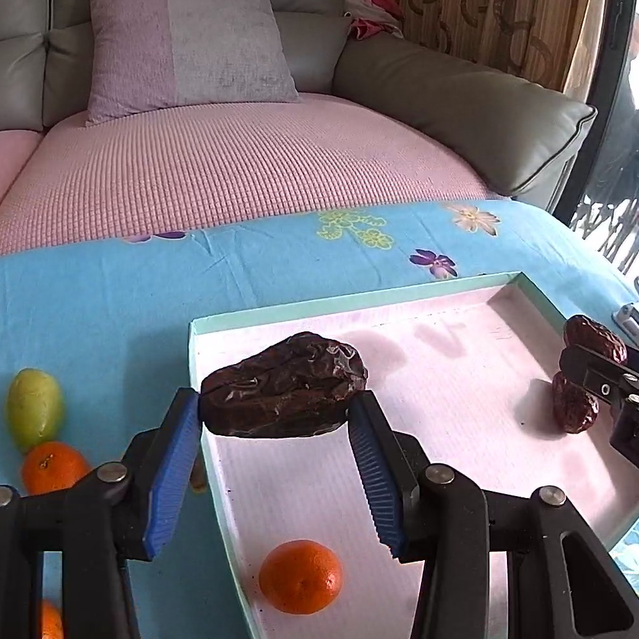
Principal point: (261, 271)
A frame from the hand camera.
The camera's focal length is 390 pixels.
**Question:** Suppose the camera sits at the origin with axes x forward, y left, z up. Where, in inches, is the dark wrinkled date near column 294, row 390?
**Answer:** (4.5, -0.3, -1.1)

